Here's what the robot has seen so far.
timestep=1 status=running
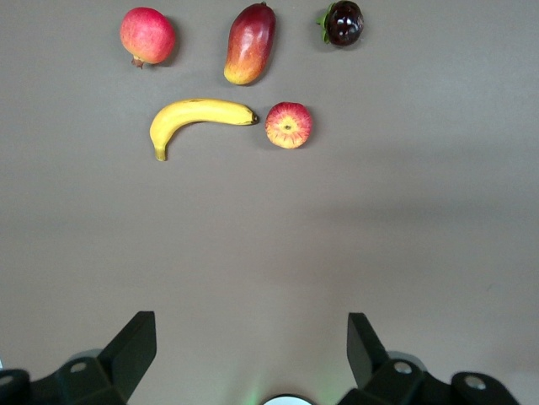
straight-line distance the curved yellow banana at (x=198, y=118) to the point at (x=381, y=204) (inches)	13.9
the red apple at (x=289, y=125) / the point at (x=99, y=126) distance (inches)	13.9
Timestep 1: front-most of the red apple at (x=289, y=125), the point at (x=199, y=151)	red apple at (x=289, y=125)
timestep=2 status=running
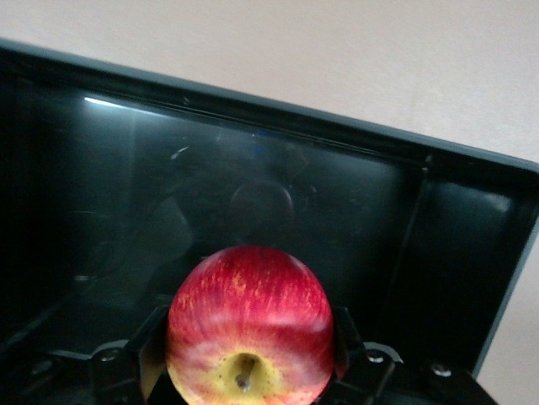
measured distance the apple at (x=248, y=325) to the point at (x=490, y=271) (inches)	5.6
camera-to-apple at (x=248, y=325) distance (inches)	4.6
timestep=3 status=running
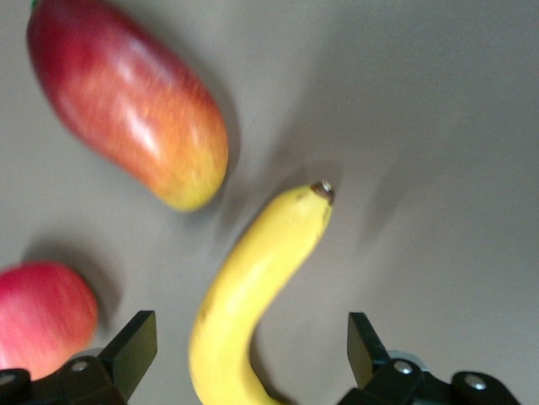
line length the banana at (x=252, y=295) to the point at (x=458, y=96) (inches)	6.5
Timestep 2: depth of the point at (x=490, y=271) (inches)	7.0
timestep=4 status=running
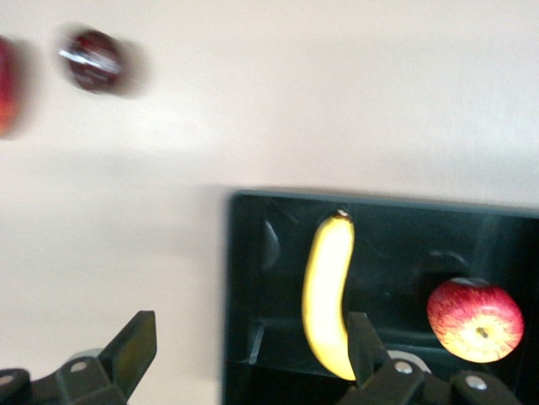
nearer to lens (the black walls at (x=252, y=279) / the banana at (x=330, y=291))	banana
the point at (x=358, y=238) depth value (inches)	14.2
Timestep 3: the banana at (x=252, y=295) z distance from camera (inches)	7.5
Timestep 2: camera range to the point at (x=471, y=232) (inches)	7.7
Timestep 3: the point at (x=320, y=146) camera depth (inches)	7.8
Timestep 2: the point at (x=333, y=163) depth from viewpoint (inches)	9.4
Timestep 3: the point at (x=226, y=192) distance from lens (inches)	8.4
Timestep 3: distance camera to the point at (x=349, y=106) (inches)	7.5
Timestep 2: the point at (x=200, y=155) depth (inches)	9.4
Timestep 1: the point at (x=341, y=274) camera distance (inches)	24.7
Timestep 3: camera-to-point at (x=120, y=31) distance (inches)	5.8
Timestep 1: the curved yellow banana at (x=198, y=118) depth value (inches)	21.3
